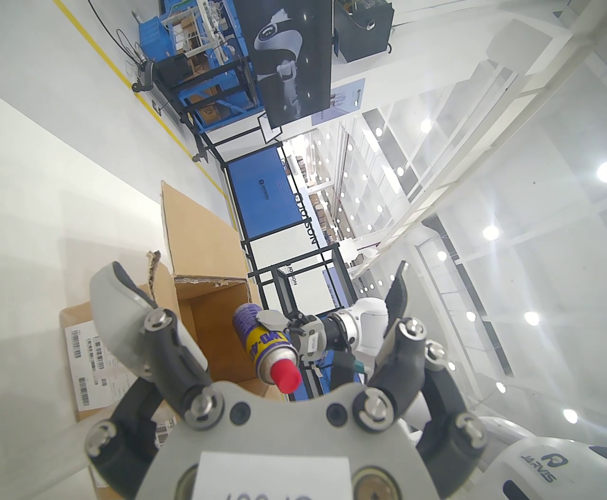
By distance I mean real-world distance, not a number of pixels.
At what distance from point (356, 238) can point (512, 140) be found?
11.920ft

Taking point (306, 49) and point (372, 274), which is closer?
point (306, 49)

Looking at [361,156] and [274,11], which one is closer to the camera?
[274,11]

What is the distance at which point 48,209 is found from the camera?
28.3 cm

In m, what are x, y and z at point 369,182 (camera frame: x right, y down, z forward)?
(1.824, -1.641, 5.168)

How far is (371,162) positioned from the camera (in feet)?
15.938

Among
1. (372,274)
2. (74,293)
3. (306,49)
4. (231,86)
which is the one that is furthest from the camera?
(372,274)

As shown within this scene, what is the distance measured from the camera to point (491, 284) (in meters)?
4.349

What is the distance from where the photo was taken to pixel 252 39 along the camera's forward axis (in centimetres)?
190.0

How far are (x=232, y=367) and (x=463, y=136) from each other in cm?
557.7

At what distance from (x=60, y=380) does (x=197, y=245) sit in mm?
217

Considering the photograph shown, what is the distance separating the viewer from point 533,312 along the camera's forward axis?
4002 mm

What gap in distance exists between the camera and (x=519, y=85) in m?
3.539

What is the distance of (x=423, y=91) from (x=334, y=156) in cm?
186.1

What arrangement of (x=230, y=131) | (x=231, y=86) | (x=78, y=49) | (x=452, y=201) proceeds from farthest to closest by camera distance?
(x=452, y=201) > (x=230, y=131) > (x=231, y=86) > (x=78, y=49)

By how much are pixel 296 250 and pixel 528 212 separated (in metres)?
4.497

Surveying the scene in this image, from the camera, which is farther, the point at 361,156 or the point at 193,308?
the point at 361,156

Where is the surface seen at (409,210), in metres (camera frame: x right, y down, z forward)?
(2.522, -0.908, 4.722)

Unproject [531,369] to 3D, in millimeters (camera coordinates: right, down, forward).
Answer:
(4742, 2271, 4042)

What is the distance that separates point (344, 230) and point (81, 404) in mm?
5410

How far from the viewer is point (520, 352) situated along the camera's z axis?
13.637 ft

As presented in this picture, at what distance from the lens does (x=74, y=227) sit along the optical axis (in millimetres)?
314

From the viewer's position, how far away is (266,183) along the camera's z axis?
375.2 centimetres
